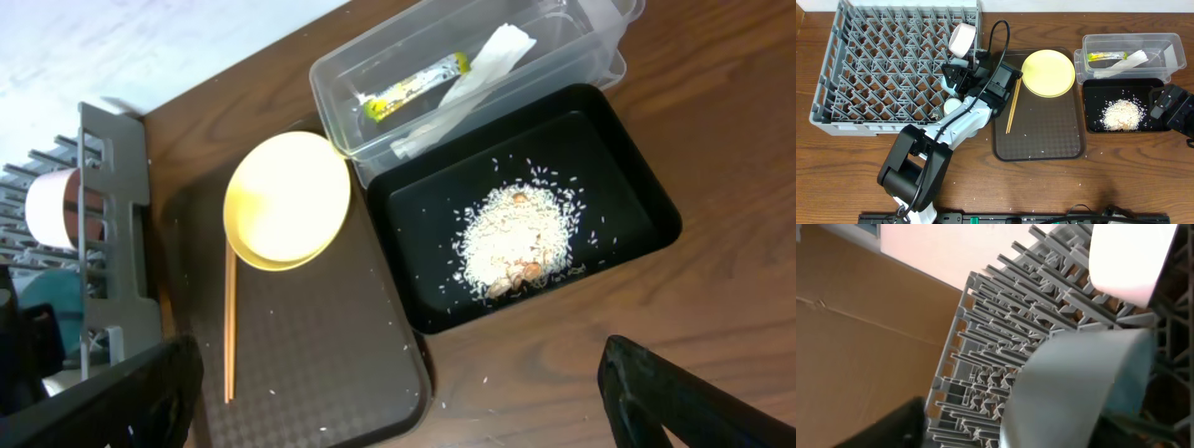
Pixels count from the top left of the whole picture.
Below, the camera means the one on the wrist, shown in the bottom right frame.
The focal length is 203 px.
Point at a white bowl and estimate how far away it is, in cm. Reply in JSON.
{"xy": [1125, 255], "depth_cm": 13.5}
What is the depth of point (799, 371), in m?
0.516
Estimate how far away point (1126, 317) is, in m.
0.217
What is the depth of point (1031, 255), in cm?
31.8
